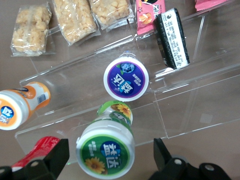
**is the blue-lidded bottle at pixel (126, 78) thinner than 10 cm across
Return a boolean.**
true

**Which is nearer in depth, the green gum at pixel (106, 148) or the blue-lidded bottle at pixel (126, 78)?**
the green gum

